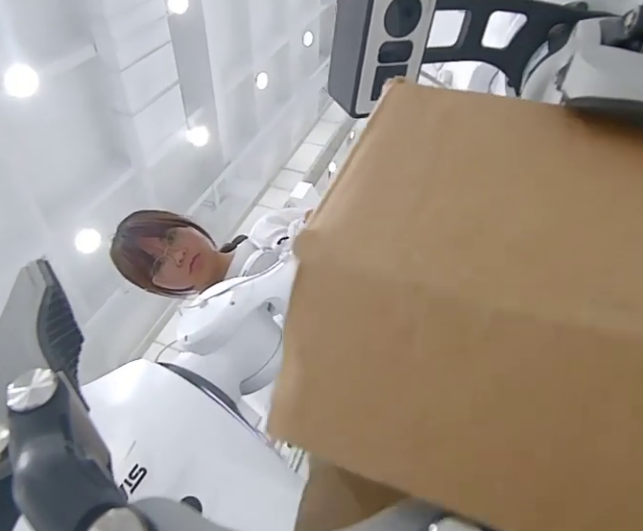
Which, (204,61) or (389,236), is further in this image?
(204,61)

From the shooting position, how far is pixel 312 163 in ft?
20.319

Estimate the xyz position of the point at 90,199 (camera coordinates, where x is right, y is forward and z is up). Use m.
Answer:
(-2.174, 4.159, 0.618)

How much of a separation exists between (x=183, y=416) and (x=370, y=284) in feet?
1.356

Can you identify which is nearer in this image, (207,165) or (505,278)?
(505,278)

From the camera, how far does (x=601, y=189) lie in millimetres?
89

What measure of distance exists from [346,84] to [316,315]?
0.158 meters

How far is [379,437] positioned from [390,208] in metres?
0.038

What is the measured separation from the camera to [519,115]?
10.8 cm

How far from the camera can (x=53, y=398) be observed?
0.078 meters

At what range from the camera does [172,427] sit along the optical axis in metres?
0.421

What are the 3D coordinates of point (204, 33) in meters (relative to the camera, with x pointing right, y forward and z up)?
(-1.168, 4.302, 2.295)

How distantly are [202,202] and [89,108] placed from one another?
64.44 inches

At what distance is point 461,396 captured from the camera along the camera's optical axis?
0.068 m

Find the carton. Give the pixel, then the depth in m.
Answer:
[541,358], 0.067 m

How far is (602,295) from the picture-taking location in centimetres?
7.0

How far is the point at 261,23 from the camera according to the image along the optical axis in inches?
199.12

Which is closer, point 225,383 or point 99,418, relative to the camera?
point 99,418
